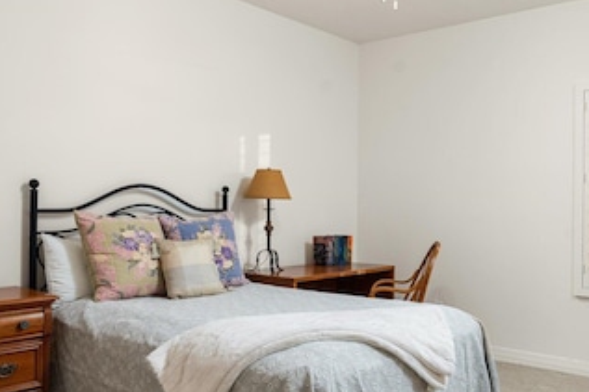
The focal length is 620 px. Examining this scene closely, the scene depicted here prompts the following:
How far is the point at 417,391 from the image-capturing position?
2.33 m

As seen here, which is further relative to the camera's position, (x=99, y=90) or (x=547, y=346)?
(x=547, y=346)

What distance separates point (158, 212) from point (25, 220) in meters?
0.86

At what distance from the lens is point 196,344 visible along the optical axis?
2.27 metres

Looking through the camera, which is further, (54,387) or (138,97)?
(138,97)

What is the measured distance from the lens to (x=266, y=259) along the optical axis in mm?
4726

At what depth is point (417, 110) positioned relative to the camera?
5.18 m

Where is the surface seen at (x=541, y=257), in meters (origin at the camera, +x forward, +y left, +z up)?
(4.42, -1.80, -0.45)

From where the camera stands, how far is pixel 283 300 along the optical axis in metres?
3.25

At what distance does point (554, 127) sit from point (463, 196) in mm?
869

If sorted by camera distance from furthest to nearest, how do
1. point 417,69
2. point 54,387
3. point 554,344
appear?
point 417,69 → point 554,344 → point 54,387

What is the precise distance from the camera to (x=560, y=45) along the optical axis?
438 cm

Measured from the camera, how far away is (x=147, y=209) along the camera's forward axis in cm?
391

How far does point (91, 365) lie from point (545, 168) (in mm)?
3328

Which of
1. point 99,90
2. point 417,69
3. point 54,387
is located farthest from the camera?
point 417,69

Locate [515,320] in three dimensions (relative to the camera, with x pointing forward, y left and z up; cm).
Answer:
(454, -165, -93)

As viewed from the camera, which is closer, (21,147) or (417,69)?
(21,147)

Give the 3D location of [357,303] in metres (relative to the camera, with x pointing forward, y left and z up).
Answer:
(3.14, -0.33, -0.55)

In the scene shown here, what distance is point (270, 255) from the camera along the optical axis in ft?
15.1

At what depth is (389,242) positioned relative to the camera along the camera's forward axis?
17.5 ft

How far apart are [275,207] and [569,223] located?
2.14 meters

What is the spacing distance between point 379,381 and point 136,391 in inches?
38.8

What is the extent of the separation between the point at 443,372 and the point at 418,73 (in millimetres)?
3308
